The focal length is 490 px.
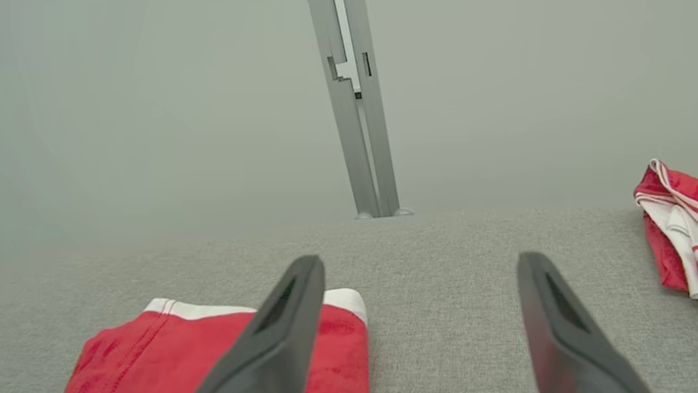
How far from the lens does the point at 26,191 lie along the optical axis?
1.000 meters

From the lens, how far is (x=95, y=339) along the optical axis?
0.965 ft

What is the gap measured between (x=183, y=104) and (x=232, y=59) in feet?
0.402

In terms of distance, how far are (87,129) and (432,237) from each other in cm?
72.7

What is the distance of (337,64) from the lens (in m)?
0.758

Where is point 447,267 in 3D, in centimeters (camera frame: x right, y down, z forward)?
(8.0, 5.7, 38.0)

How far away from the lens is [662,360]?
0.246 m

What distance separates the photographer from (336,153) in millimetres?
813

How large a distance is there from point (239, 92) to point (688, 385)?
2.388 ft

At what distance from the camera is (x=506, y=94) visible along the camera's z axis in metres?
0.707

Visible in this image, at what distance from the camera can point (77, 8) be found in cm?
81.7

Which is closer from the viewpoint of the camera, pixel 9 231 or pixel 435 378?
pixel 435 378

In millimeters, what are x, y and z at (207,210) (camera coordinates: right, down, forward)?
(-253, 27, 919)

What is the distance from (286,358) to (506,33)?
2.247ft

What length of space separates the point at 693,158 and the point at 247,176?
28.15 inches

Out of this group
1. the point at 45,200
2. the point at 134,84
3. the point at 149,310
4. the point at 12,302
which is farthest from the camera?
the point at 45,200

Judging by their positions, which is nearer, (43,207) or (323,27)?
(323,27)

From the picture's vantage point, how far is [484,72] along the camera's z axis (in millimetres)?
703

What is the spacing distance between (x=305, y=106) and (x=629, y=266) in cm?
57.0

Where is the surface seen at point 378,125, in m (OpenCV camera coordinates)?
(0.049, -0.112, 0.777)

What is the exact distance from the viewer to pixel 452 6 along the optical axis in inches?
26.76

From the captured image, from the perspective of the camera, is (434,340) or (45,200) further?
(45,200)

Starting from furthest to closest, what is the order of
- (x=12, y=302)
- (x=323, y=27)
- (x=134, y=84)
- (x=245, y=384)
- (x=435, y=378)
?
(x=134, y=84), (x=323, y=27), (x=12, y=302), (x=435, y=378), (x=245, y=384)
